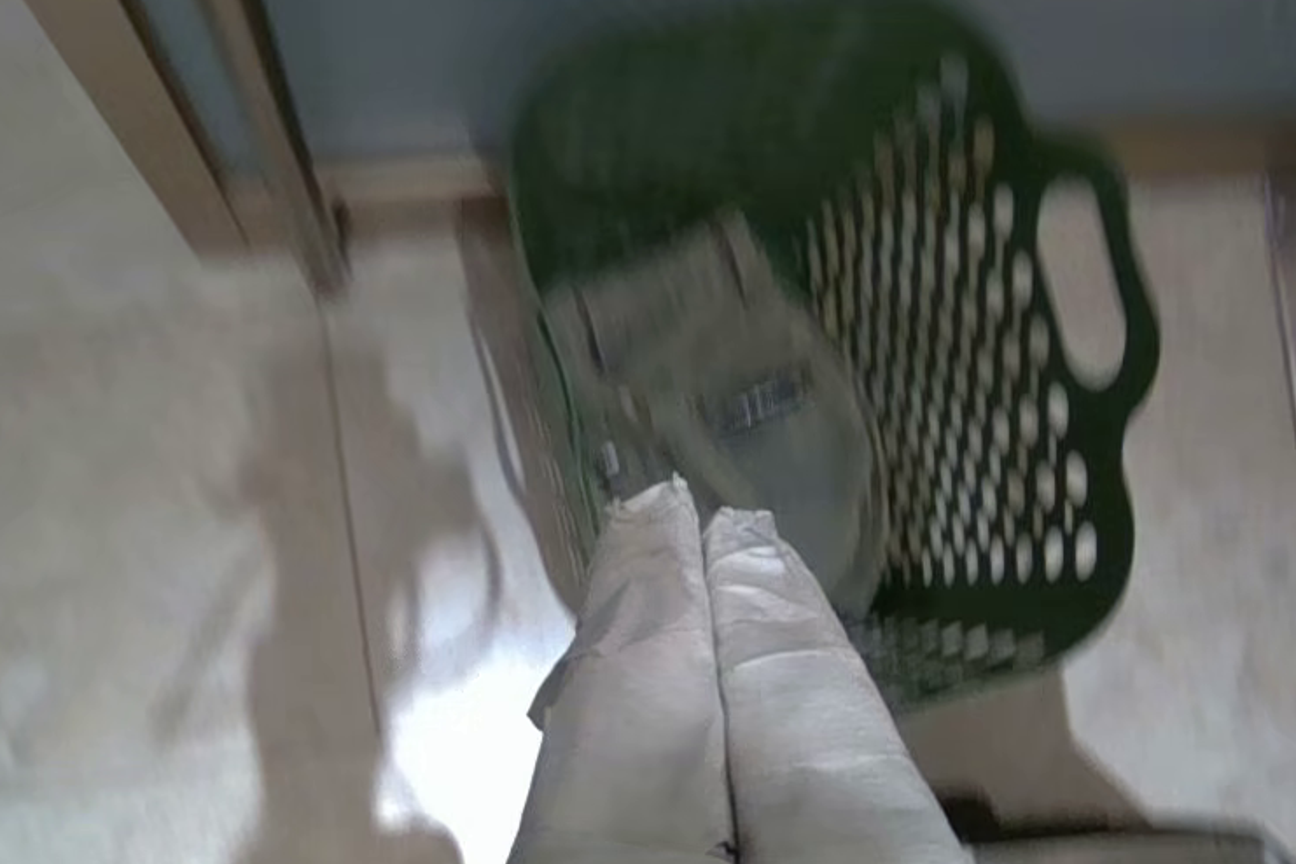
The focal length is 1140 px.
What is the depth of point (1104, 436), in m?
0.580
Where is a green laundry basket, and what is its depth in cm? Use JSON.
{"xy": [814, 114], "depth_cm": 70.0}
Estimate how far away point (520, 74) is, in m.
0.636
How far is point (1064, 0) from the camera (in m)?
0.631
